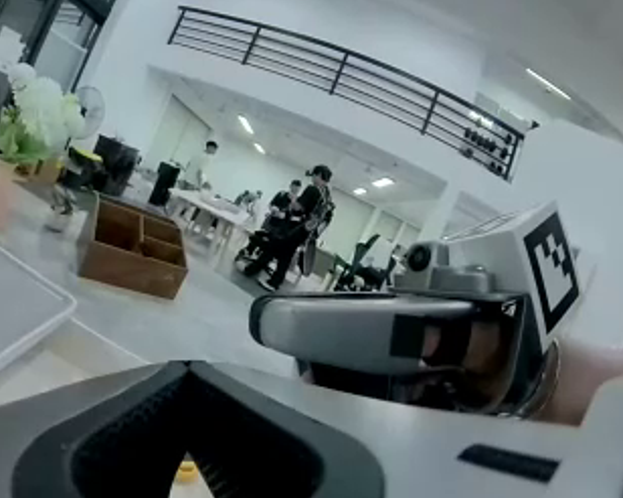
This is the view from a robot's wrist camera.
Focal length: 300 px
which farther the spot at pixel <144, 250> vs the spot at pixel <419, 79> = the spot at pixel <419, 79>
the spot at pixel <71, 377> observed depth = 0.7 feet
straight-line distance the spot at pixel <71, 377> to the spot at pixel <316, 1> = 19.7 feet
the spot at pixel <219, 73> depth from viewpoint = 14.6 feet
